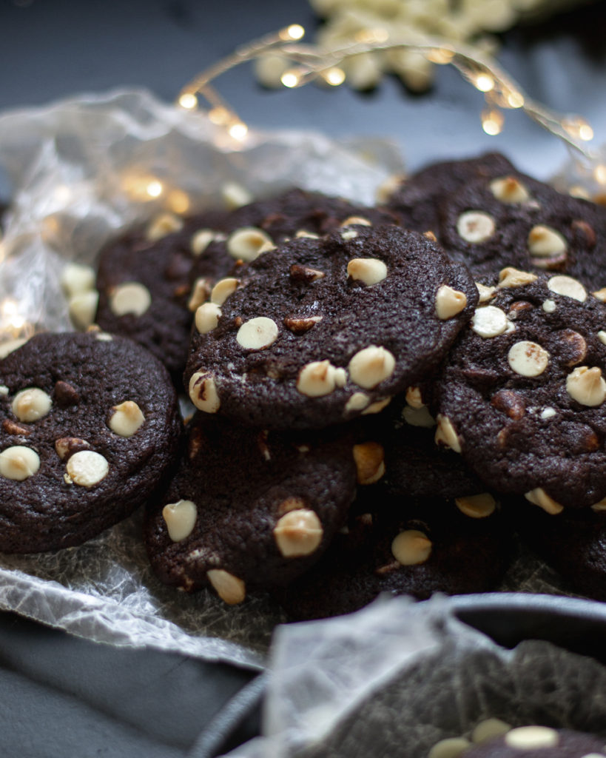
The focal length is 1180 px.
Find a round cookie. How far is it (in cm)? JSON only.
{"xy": [325, 328], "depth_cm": 28.0}
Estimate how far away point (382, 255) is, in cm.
29.1
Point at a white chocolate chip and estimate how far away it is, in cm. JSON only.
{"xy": [532, 737], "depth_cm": 23.3}
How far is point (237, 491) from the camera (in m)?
0.287
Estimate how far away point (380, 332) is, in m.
0.273
